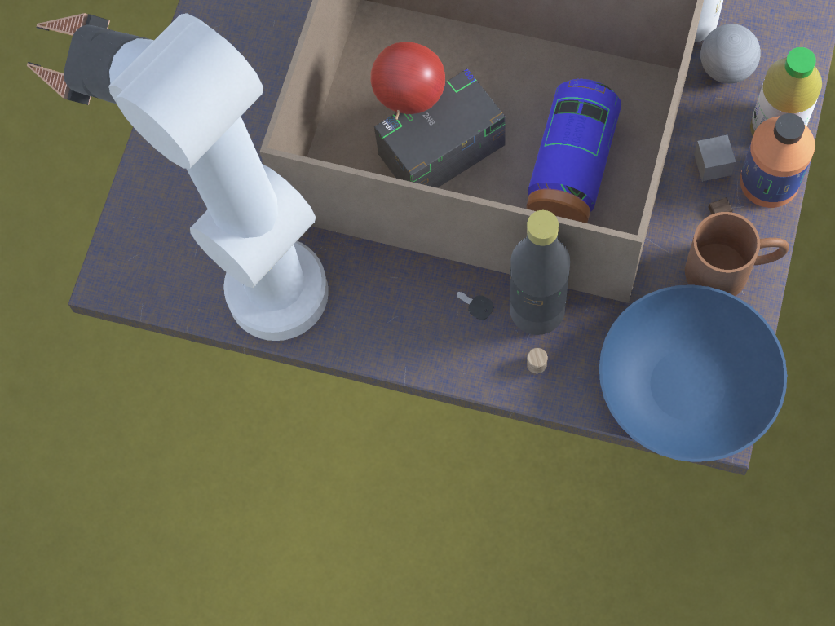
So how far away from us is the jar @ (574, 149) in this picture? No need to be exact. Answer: 6 feet from the camera.
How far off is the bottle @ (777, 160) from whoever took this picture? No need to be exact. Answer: Roughly 5 feet from the viewpoint.
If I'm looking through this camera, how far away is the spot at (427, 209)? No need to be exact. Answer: About 5 feet from the camera.
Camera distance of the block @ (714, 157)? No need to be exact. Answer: 6 feet or so.
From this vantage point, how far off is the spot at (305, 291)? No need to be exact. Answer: Close to 6 feet.
